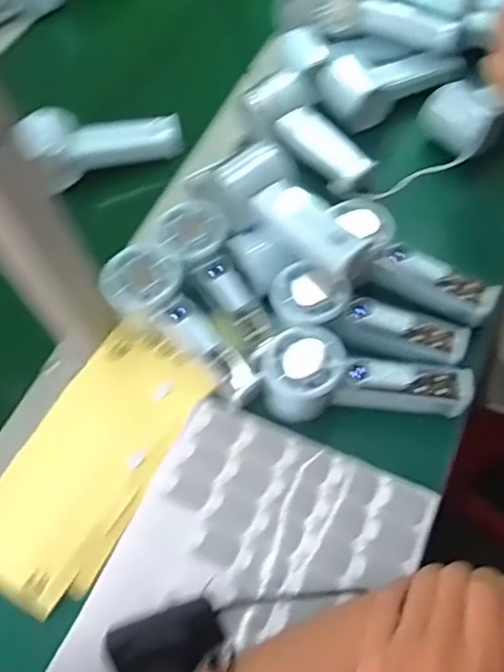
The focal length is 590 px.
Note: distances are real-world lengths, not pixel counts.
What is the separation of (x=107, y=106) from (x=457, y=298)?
2.274ft

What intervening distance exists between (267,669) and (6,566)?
0.210m

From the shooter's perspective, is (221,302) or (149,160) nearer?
(221,302)

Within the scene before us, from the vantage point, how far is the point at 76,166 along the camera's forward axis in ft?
1.999

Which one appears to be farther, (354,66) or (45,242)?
(354,66)

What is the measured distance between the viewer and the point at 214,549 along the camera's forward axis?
1.393ft

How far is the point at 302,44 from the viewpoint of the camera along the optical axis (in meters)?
0.632

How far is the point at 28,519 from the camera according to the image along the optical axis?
463 millimetres

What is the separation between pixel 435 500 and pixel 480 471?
0.611 metres

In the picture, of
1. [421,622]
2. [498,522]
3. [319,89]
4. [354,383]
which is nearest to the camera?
[421,622]

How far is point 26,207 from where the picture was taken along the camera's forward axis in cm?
36.7

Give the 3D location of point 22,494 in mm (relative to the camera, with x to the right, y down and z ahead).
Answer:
(-176, 122, 470)

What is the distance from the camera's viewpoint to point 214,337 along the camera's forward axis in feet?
1.558

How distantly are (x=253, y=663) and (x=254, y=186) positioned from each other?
35.0 cm

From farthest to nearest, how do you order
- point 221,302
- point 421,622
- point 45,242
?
point 221,302 > point 45,242 > point 421,622

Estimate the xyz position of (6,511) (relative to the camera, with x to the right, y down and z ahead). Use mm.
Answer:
(-183, 131, 459)

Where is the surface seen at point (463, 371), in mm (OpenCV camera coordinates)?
(163, 27, 449)

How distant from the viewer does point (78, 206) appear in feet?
2.111

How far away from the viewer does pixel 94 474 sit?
49.9 centimetres

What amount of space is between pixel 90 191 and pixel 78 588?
39.7 cm

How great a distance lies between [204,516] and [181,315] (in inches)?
6.08

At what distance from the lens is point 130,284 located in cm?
47.5

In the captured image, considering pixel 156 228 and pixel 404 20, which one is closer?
pixel 156 228
